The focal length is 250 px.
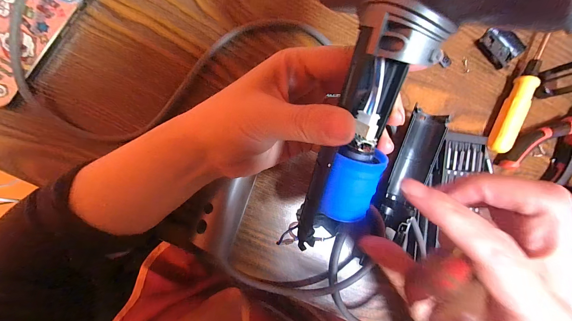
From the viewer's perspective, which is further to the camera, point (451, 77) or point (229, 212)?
point (451, 77)

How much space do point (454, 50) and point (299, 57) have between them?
220mm

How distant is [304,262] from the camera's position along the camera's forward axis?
0.246 m

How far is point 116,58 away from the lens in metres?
0.230

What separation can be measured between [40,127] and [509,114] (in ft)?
1.453

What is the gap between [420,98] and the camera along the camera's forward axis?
26.2 cm

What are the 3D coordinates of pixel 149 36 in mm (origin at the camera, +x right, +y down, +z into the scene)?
(-127, -116, 232)

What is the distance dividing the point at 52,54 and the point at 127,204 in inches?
6.25

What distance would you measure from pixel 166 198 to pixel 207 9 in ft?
0.595

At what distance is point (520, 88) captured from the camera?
256 mm

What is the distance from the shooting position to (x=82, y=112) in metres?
0.225

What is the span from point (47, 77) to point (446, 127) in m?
0.359

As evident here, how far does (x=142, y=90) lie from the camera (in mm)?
232

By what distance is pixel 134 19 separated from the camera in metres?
0.230

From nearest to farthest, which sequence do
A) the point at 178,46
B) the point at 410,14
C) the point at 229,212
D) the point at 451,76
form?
the point at 410,14, the point at 229,212, the point at 178,46, the point at 451,76

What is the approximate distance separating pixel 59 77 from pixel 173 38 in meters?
0.105

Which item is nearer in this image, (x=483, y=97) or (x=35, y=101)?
(x=35, y=101)

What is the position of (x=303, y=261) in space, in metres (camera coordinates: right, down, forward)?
(0.018, 0.100, 0.246)

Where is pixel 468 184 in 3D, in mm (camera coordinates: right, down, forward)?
(83, 11, 113)

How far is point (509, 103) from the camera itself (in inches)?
10.20

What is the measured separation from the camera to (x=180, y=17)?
23.5cm

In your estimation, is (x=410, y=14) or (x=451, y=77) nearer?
(x=410, y=14)

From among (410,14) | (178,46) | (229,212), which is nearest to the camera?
(410,14)
